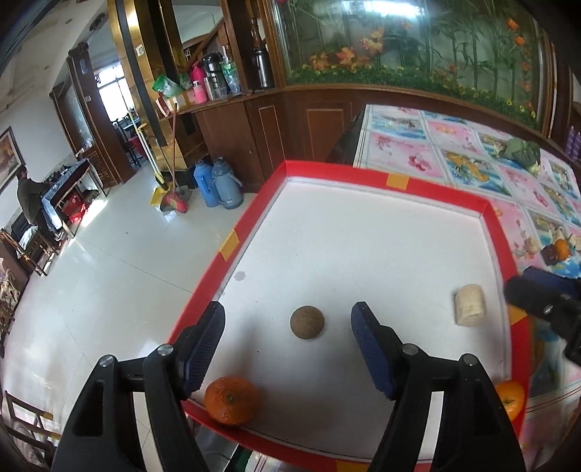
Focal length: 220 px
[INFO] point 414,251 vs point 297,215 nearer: Point 414,251.
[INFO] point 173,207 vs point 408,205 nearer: Point 408,205.
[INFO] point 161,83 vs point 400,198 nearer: Point 400,198.
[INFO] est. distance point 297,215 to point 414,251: 4.8 inches.
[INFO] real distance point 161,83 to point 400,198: 70.4 inches.
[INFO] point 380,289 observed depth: 6.4 inches.
